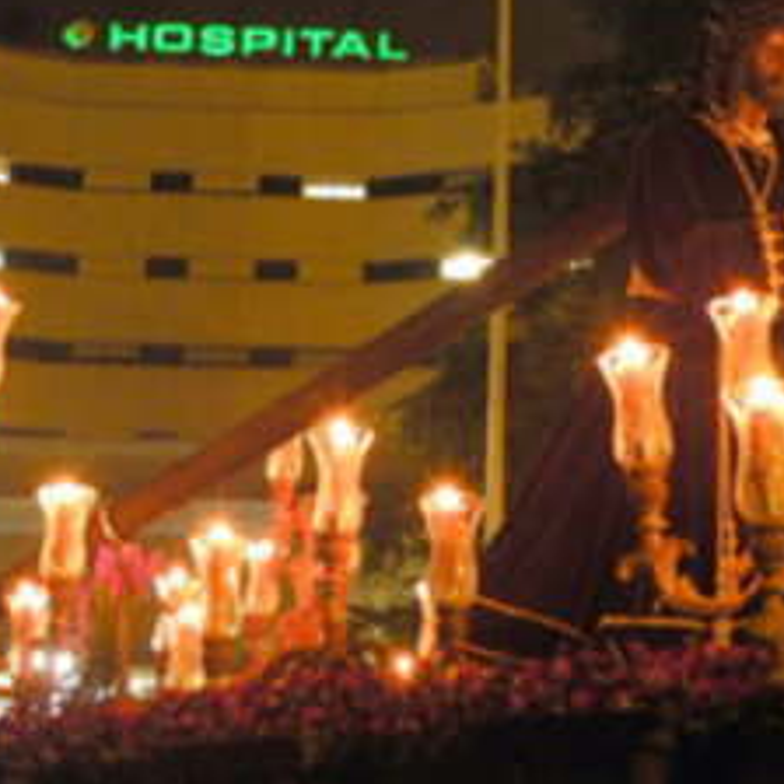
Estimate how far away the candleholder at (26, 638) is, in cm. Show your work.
Opposite edges: (23, 577), (28, 683)
True size ~ 33.8 cm
Apparent size = sqrt((28 - 23)**2 + (683 - 577)**2) = 106 px
Focal length ~ 2270 px
Distance = focal length * true size / apparent size = 2270 * 33.8 / 106 = 723.8 cm
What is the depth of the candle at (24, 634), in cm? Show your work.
Opposite edges: (24, 577), (28, 675)
True size ~ 31.1 cm
Apparent size = sqrt((28 - 24)**2 + (675 - 577)**2) = 98 px
Distance = focal length * true size / apparent size = 2270 * 31.1 / 98 = 720.4 cm
